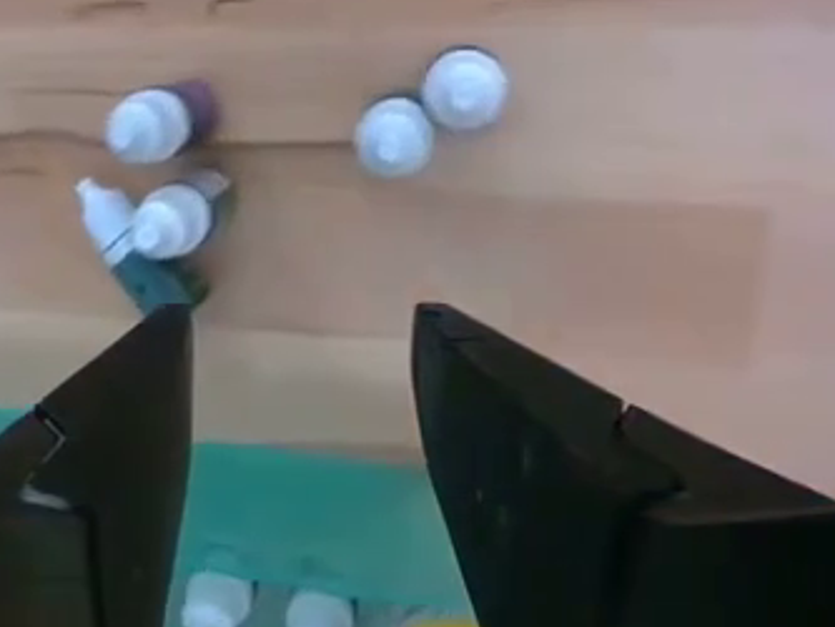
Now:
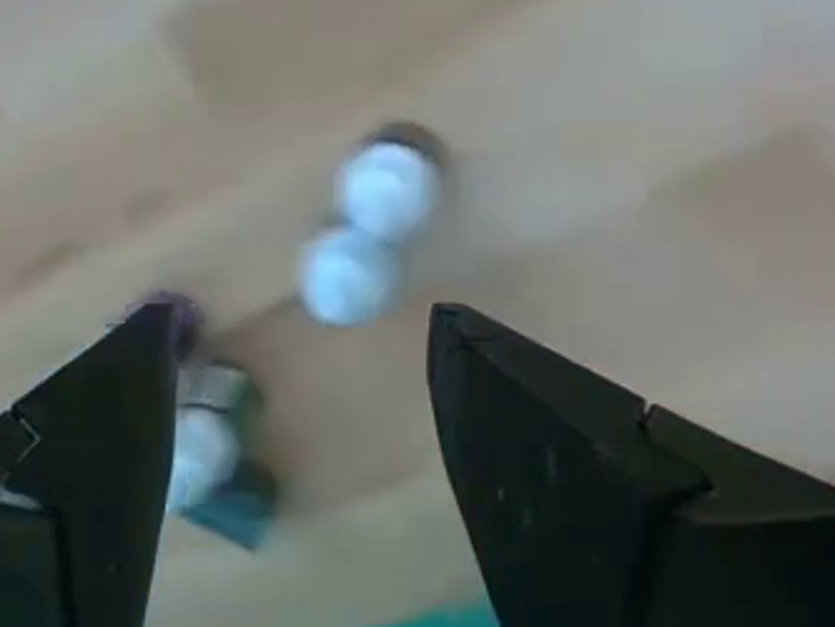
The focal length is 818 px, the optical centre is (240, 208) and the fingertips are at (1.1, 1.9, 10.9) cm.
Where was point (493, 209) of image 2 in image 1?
[511, 152]
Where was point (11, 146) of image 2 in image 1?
out of view
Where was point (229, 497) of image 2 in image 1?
[160, 274]
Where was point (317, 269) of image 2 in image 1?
[385, 119]
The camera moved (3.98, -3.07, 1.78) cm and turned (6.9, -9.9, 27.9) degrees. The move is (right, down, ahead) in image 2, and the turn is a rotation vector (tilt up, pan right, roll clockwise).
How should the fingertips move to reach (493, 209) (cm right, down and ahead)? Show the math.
Same point in image 1: (511, 152)
Lens distortion: small
Corrected for the turn = (511, 152) rotated by (-6.9, 9.9, -27.9) degrees = (630, 84)
Parallax in x = 630 - 493 = 137 px
Pixels from centre = 630 - 240 = 390 px
Depth = (focal length * move right - pixels from centre * move ahead) / parallax = (818 * 3.98 - 390 * 1.78) / 137 = (3255.64 - 694.2) / 137 = 2561.44 / 137 = 18.7 cm
Right of the camera = (x - centre x) * depth / focal length = (493 - 240) * 18.7 / 818 = 5.8 cm
Down from the camera = (y - centre y) * depth / focal length = (209 - 208) * 18.7 / 818 = 0.0 cm
From the fingertips = (right, down, depth) - fingertips = (5.8, 0.0, 18.7) - (1.1, 1.9, 10.9) = (4.7, -1.9, 7.8) cm
Would the fingertips close on that exact spot? no
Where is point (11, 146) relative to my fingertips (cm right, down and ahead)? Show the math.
Same point in image 1: out of view, so can't triangulate
Depth by eye: about 21.9 cm
Right of the camera = (x - centre x) * depth / focal length = (11 - 240) * 21.9 / 818 = -6.1 cm
Down from the camera = (y - centre y) * depth / focal length = (146 - 208) * 21.9 / 818 = -1.7 cm
From the fingertips = (right, down, depth) - fingertips = (-6.1, -1.7, 21.9) - (1.1, 1.9, 10.9) = (-7.2, -3.6, 11.0) cm
Would the fingertips close on that exact spot? no
